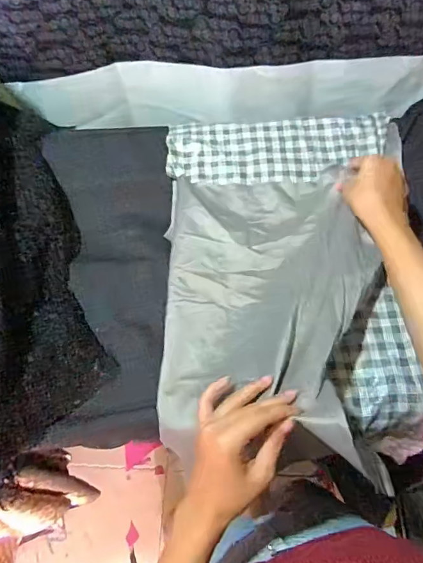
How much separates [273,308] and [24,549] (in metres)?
1.095

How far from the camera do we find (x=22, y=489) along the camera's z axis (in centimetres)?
72.3

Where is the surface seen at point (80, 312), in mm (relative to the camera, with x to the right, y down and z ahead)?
(-163, 40, 538)

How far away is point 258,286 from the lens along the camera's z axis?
53.7cm

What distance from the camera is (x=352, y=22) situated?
2.337 ft

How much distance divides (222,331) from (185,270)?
0.094 metres

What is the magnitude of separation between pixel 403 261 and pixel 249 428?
0.243 meters

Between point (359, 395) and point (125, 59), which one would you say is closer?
point (359, 395)

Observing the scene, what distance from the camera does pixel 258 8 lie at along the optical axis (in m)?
0.691

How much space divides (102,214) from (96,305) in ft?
0.523

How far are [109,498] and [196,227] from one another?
1003mm

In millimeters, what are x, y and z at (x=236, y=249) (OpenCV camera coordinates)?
(33, -41, 560)

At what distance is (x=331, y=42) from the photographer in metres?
0.745

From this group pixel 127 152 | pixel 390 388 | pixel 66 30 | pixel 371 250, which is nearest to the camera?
pixel 390 388

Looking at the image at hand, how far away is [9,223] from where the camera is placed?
543 mm

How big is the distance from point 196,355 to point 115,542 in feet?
3.339

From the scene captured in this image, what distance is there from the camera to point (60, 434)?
475 mm

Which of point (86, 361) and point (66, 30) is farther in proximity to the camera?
point (66, 30)

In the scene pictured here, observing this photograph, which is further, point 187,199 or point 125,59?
point 125,59

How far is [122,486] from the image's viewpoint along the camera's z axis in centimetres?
124.0

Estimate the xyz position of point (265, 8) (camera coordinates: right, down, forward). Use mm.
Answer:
(87, -438, 691)

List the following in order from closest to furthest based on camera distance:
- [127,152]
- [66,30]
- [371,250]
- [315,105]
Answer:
[371,250] → [127,152] → [66,30] → [315,105]

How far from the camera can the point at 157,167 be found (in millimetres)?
655
